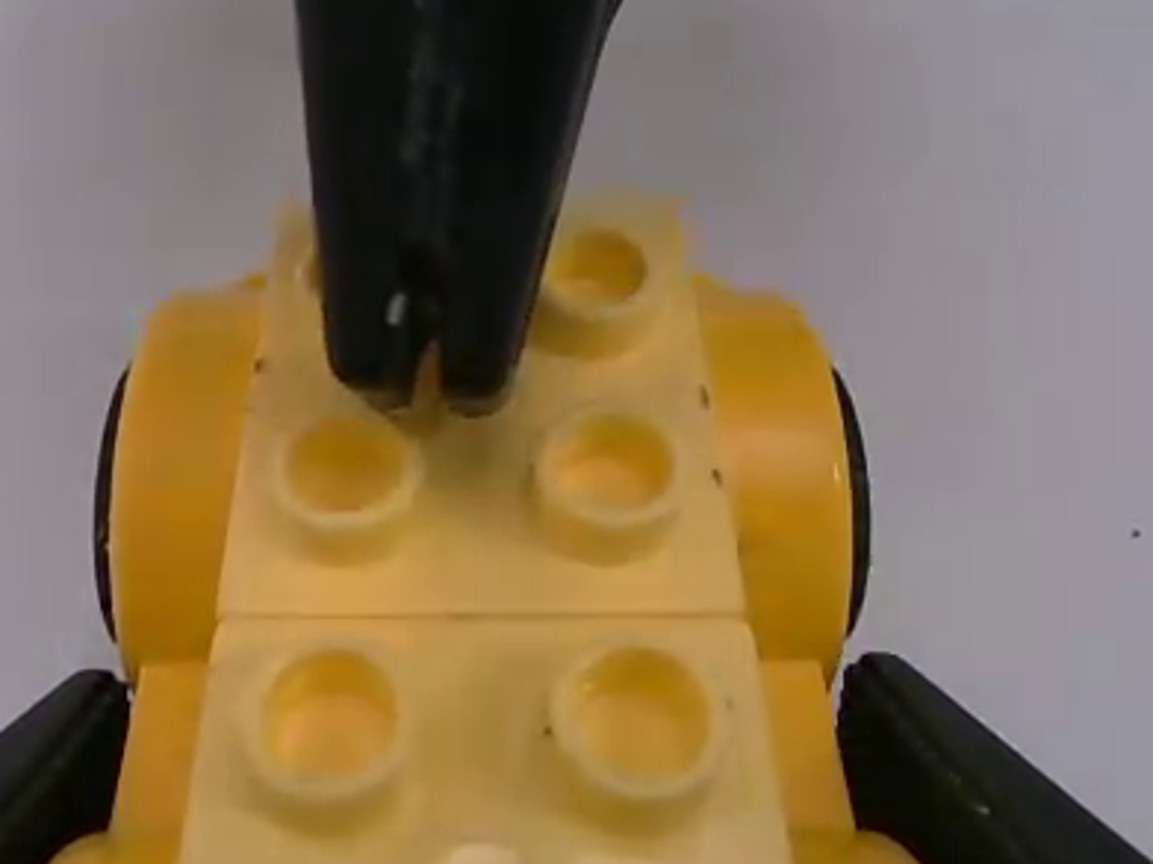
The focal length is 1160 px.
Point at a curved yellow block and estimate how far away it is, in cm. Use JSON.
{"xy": [771, 375], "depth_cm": 8.7}
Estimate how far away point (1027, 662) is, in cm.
10.9
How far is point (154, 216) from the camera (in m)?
0.143
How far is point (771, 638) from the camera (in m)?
0.082
